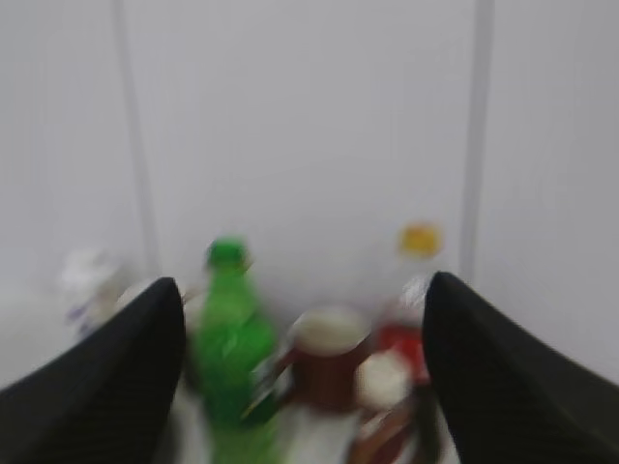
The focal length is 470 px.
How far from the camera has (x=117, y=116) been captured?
1.964 feet

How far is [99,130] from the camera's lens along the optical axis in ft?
2.010

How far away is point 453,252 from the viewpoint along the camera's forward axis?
54.9 centimetres

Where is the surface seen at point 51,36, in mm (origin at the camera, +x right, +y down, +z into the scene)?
(-317, -217, 583)

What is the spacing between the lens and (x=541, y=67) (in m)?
0.465

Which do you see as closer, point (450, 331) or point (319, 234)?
point (450, 331)

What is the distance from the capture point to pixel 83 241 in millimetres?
687

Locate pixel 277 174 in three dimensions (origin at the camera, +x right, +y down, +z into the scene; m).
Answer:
(-0.042, -0.048, 0.571)

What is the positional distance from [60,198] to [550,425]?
2.355 feet

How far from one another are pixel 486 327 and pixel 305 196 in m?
0.485

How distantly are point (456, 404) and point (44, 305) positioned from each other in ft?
2.581

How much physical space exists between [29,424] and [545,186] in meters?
0.522

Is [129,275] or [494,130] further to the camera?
[129,275]

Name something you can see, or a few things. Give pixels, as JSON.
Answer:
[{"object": "sprite", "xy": [230, 338]}]

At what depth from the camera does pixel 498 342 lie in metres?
0.085

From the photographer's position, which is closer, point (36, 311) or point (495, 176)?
point (495, 176)

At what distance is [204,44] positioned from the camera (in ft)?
1.771

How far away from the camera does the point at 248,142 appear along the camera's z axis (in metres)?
0.566
